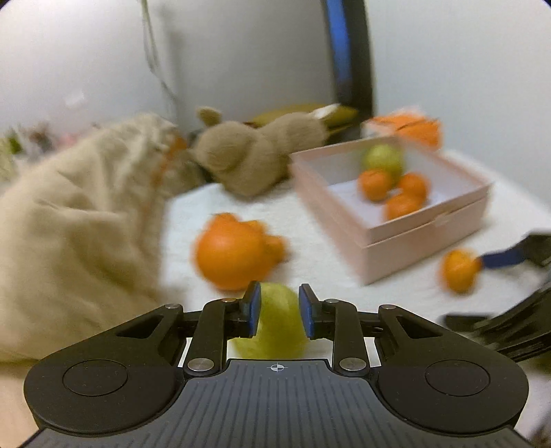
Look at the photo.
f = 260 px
Distance from camera: which is greater, pixel (60, 292) or pixel (339, 223)?
Answer: pixel (339, 223)
Let me know the depth of pixel (361, 245).
Answer: 20.9 centimeters
how far pixel (259, 125) from pixel (361, 245)
Answer: 155.5 centimeters
Give the depth of pixel (259, 125) relative to the camera.
Answer: 159.7 centimeters
How distant is pixel (339, 223) from pixel (61, 236)?
Answer: 24.5 centimeters
Report the depth value at pixel (201, 358).
Answer: 6.4 centimeters
